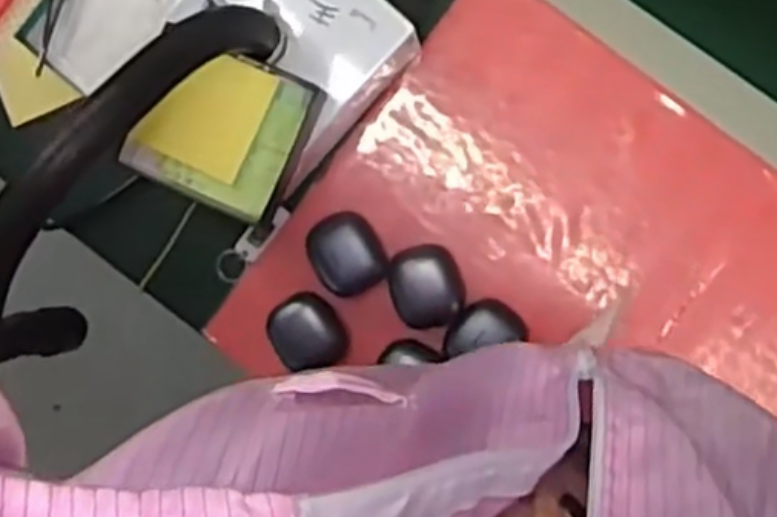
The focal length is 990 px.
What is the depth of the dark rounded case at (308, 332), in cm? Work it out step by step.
Edges: (293, 294), (330, 366)
Real size ≈ 5.9 cm
Size in pixels = √((330 - 293)² + (366 - 294)²) = 81 px
Distance = focal length · real size / size in pixels = 990 · 5.9 / 81 = 72.1 cm
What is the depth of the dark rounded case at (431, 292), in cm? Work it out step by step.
Edges: (425, 243), (425, 329)
Real size ≈ 6.2 cm
Size in pixels = 329 - 243 = 86 px
Distance = focal length · real size / size in pixels = 990 · 6.2 / 86 = 71.4 cm
